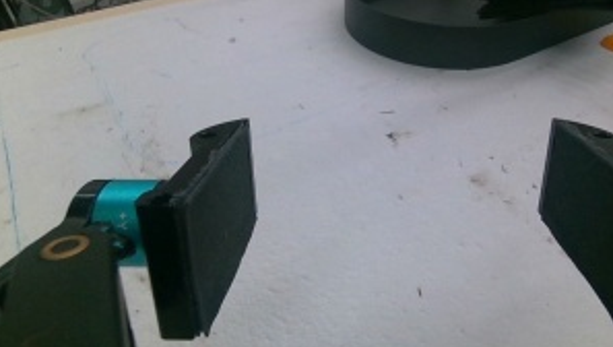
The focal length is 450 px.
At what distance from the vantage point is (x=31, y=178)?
22.8 centimetres

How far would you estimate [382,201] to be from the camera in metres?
0.199

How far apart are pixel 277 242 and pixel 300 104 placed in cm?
9.9

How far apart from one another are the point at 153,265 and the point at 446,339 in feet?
0.369

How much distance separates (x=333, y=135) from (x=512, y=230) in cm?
10.1

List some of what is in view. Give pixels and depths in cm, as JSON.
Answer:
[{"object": "white mat", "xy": [356, 168], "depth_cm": 21.6}]

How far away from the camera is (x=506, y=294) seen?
160 mm

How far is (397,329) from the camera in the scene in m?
0.156

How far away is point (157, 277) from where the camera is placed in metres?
0.075

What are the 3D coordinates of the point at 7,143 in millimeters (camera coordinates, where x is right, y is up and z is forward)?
(-155, 16, 251)

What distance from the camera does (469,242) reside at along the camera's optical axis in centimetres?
17.9

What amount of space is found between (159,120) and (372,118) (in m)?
0.117

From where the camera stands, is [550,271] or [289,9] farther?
[289,9]

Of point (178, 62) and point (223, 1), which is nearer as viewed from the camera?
point (178, 62)

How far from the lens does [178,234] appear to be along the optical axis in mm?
72

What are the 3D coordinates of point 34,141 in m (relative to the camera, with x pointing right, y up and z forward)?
(-0.142, 0.017, 0.250)

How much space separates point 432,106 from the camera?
0.815 ft

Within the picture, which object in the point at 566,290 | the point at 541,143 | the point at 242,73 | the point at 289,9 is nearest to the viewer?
the point at 566,290
